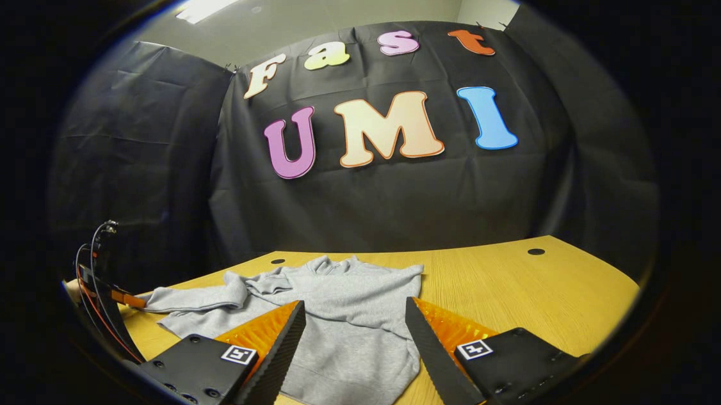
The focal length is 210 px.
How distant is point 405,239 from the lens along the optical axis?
703mm

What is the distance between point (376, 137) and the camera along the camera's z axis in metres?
0.702

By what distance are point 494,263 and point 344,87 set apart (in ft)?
2.957

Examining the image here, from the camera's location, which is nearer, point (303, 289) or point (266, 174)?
point (303, 289)

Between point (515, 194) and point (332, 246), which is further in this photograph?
point (332, 246)

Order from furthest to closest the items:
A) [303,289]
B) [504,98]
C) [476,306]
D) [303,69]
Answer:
[303,69], [504,98], [303,289], [476,306]

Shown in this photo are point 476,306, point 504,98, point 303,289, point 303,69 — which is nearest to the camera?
point 476,306

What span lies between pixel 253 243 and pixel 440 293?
3.151 ft

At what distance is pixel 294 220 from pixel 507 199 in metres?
0.849

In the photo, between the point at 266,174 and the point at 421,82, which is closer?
the point at 421,82

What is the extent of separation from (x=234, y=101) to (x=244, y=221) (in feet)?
2.770

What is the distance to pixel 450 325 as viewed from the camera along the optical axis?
95 millimetres

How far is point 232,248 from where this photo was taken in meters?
0.998

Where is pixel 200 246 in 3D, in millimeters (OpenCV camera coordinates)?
(-906, 271, 873)

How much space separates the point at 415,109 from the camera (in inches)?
25.64

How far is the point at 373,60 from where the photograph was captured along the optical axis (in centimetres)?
69.4

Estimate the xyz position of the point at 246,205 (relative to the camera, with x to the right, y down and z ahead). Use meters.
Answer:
(-0.594, 0.014, 0.956)

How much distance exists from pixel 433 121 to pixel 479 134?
17.0 cm

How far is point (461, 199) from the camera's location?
62.6 cm

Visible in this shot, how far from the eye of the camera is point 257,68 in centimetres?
90.5

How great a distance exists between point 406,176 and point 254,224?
2.575 ft

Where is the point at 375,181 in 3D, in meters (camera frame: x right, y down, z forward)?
(0.054, -0.085, 0.721)

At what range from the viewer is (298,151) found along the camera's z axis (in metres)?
0.822
